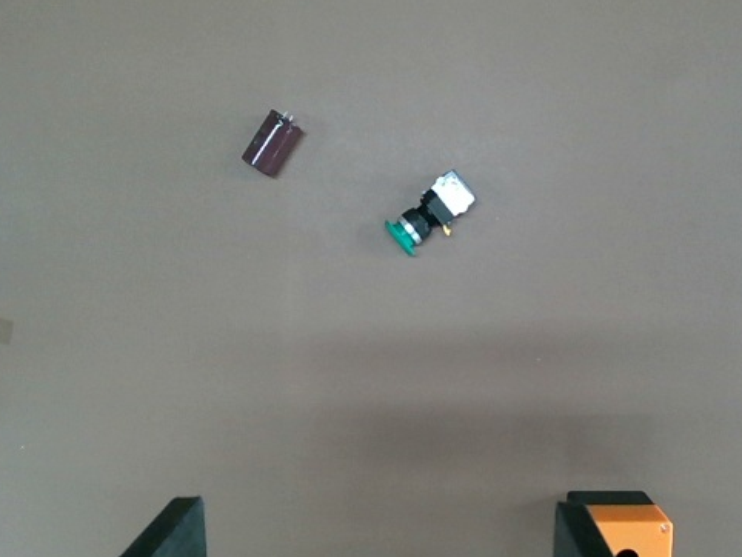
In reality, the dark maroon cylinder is 34 millimeters wide.
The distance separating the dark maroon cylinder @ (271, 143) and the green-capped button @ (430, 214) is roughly 151 millimeters.
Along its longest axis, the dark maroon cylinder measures 54 millimeters.
